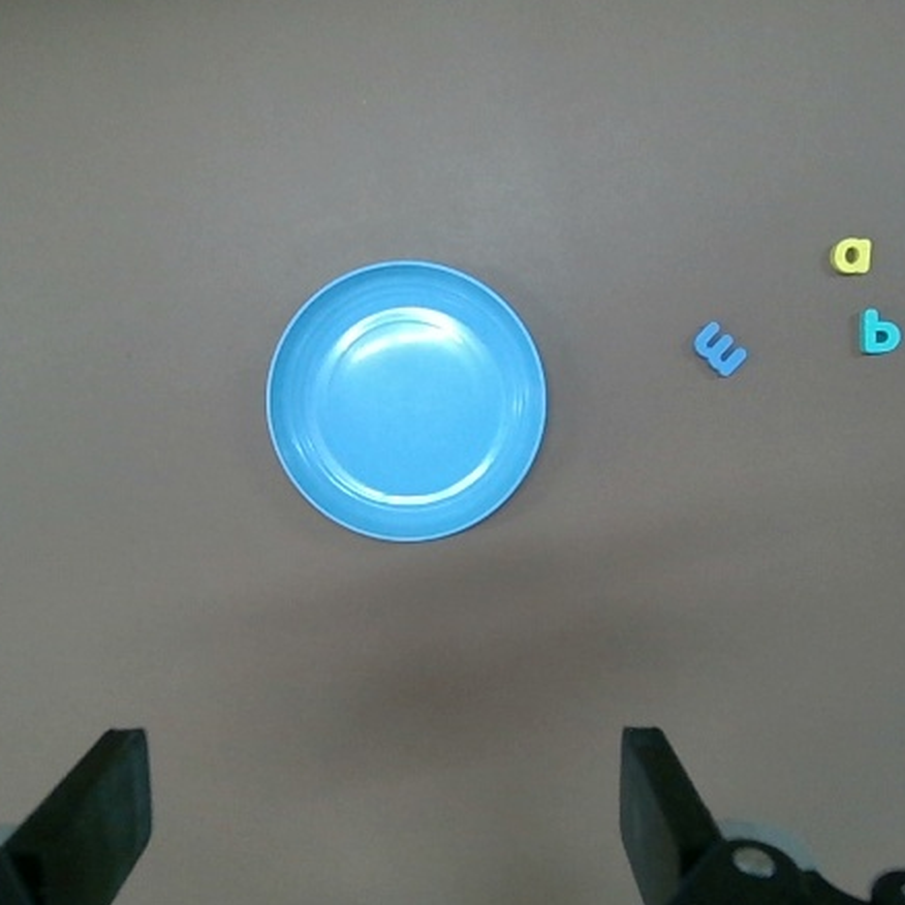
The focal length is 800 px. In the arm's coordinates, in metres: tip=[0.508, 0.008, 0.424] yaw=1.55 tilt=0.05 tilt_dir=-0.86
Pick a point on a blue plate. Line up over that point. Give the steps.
Blue plate: pixel (406, 387)
Where the gripper would land: (448, 456)
Error right in the picture ≈ -0.030 m
Error up in the picture ≈ 0.050 m
Picture right, in the arm's axes = (cos(yaw), sin(yaw)) = (cos(1.55), sin(1.55)) = (0.021, 1.000)
Picture up, in the arm's axes = (-sin(yaw), cos(yaw)) = (-1.000, 0.021)
Move = error right × picture right + error up × picture up = -0.030 × (0.021, 1.000) + 0.050 × (-1.000, 0.021) = (-0.051, -0.029) m
New position = tip + move = (0.508, 0.008) + (-0.051, -0.029) = (0.457, -0.021) m
Length of the move = √((-0.051)² + (-0.029)²) = 0.059 m
Lined up before moving (within 0.02 m)? 0.059 ≥ 0.02, so no
